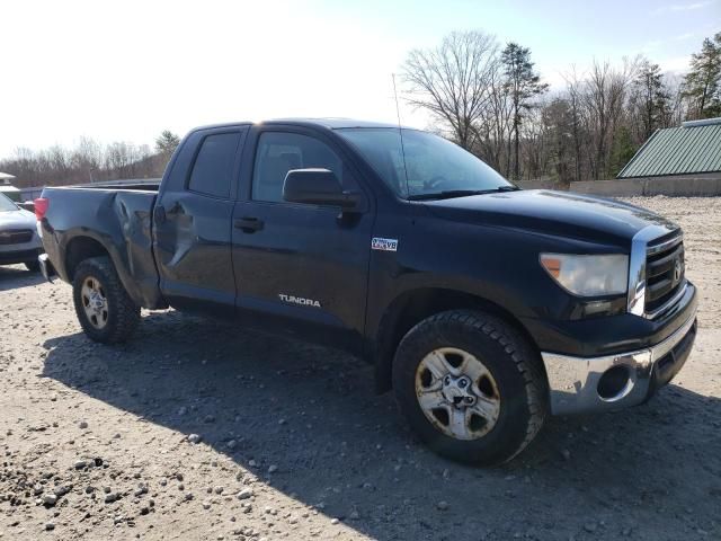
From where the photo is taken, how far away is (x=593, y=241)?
8.89 feet

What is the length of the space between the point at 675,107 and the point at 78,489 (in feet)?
186

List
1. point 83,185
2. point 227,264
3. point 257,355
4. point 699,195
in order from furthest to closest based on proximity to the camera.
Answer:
point 699,195
point 83,185
point 257,355
point 227,264

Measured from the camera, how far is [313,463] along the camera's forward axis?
10.5 ft

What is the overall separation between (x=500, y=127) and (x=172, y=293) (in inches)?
2149

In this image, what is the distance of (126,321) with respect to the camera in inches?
202

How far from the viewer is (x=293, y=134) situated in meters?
3.87

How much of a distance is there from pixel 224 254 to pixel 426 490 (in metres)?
2.14

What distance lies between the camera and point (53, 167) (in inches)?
2290

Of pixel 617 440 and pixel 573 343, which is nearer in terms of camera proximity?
pixel 573 343

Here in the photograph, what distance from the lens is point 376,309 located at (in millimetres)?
3287

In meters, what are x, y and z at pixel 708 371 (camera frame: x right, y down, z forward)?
(2.58, 0.75, 4.22)

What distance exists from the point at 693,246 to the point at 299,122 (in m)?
8.25

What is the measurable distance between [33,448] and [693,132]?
32.5 metres

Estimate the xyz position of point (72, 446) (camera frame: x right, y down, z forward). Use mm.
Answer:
(-1749, 1071, 3449)

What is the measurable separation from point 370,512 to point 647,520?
1.27 metres

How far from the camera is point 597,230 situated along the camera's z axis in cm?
276

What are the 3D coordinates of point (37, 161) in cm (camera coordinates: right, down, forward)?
(-3332, -1122, 5859)

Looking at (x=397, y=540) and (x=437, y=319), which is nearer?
(x=397, y=540)

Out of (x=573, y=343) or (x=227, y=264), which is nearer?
(x=573, y=343)

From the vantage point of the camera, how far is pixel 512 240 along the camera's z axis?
281cm

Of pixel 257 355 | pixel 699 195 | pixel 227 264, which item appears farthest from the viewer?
pixel 699 195

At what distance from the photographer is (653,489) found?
281 centimetres
